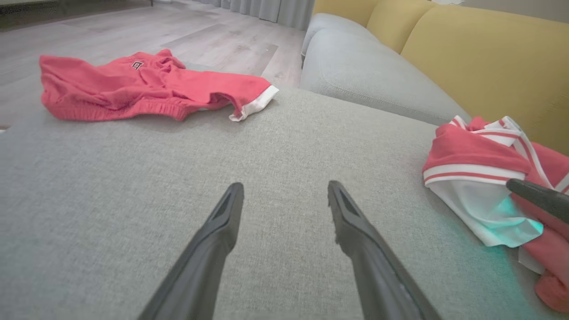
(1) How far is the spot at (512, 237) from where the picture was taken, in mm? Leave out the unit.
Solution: 211
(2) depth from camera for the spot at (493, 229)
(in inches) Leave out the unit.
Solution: 8.5
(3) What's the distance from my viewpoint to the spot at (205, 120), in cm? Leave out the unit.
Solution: 27.3
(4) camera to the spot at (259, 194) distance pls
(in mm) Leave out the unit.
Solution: 208
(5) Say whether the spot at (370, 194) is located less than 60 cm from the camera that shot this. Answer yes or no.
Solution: yes
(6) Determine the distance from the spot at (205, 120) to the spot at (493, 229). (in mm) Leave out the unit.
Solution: 345
